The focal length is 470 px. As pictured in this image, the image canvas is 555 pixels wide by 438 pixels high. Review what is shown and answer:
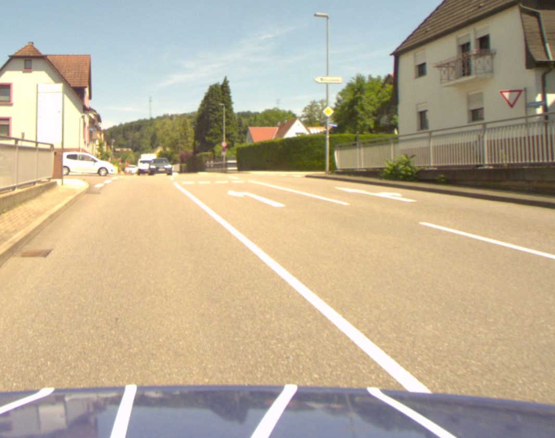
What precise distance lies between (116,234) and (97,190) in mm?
10146

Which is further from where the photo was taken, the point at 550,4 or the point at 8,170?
the point at 550,4

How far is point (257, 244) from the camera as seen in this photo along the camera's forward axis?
8021 millimetres

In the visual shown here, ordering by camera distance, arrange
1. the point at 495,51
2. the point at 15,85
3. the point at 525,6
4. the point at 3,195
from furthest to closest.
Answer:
the point at 15,85, the point at 495,51, the point at 525,6, the point at 3,195

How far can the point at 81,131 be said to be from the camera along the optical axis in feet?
116

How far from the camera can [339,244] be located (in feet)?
27.1

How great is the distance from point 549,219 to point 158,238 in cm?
772

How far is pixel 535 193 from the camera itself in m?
14.1

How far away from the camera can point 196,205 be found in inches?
510

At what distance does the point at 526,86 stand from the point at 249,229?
1677 centimetres

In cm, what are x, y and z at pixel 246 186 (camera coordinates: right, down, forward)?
(-137, -128, 1941)

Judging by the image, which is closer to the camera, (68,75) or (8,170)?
(8,170)

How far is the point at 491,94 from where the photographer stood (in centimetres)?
2362

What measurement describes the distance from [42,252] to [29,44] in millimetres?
34436

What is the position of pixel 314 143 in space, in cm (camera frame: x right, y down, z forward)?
(247, -600, 3960)

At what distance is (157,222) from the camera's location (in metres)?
9.91

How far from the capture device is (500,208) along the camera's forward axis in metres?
12.8

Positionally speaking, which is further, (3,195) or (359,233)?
(3,195)

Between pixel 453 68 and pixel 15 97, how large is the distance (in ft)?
97.9

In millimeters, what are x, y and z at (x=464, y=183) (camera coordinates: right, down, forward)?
(5189, -1172, 16463)

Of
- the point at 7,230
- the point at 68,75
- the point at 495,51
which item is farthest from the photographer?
the point at 68,75

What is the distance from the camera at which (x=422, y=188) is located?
55.4ft

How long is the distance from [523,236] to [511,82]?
50.2 ft
